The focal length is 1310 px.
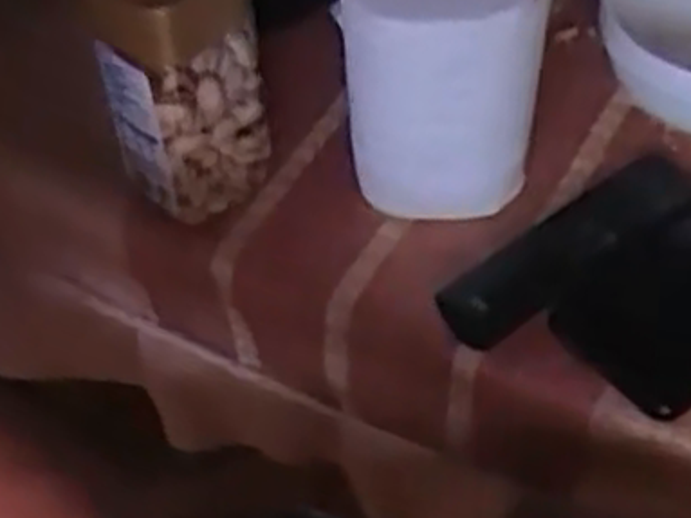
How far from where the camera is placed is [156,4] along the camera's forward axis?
1.830 feet

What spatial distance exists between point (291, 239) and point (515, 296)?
12.4 cm

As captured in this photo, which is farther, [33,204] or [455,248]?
[33,204]

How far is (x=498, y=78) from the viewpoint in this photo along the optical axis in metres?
0.600

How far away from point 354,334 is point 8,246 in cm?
25.0

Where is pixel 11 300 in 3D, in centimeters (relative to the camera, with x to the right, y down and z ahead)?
(-20.4, 2.5, 80.6)

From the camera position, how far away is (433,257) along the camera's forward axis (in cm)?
62.5

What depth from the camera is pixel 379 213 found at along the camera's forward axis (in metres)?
0.671

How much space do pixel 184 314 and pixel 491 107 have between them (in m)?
0.210

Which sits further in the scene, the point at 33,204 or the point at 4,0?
the point at 4,0

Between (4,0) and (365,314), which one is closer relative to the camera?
(365,314)

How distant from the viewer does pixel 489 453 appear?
651 millimetres

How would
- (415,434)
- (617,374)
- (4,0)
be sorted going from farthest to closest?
1. (4,0)
2. (415,434)
3. (617,374)

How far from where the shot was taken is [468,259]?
62.1 centimetres

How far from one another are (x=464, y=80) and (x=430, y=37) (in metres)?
0.031

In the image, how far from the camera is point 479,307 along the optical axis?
596mm

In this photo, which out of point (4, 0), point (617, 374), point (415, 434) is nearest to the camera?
point (617, 374)

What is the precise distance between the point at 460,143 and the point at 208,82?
0.122 meters

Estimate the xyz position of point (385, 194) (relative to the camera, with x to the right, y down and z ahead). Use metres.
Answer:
(0.020, -0.032, 0.652)

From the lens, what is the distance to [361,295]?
624 millimetres

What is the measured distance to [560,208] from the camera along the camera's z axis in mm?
633

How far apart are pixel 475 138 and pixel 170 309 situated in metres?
0.202

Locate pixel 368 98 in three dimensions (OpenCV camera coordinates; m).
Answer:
(0.011, -0.075, 0.615)
